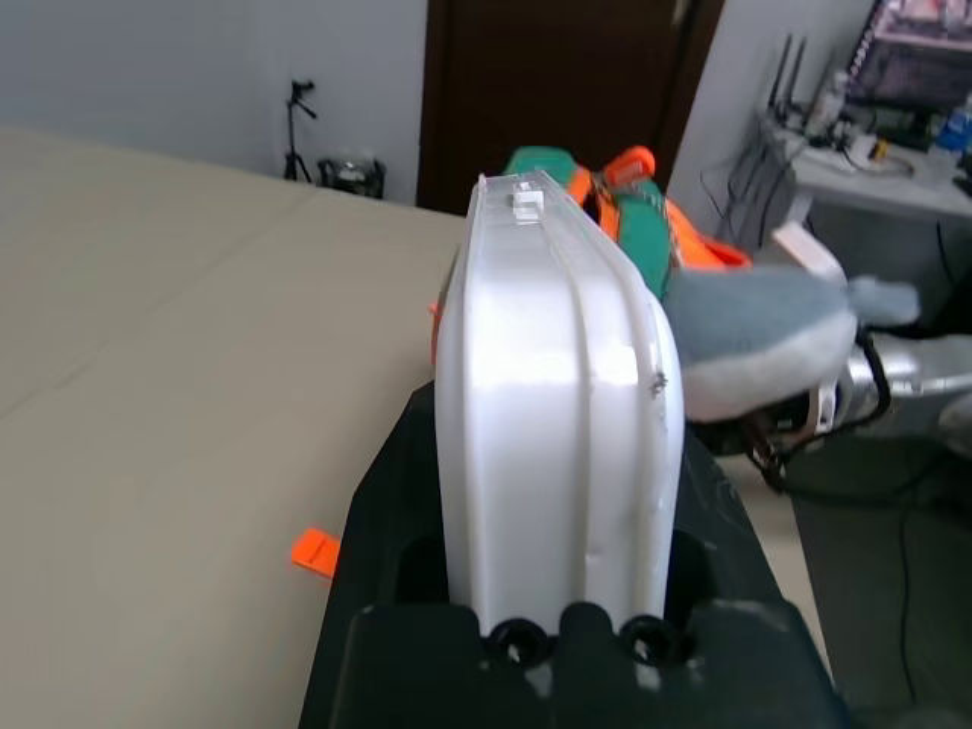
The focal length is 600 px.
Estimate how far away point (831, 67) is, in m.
1.86
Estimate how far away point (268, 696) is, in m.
0.30
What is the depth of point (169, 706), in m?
0.29
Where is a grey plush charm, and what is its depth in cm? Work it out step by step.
Pixel: (764, 333)
Edge pixels: (789, 268), (793, 395)
Size in pixels = √((793 - 789)² + (395 - 268)²) = 127 px
Physical size ≈ 5.6 cm
Depth = focal length · physical size / size in pixels = 600 · 5.6 / 127 = 26.5 cm
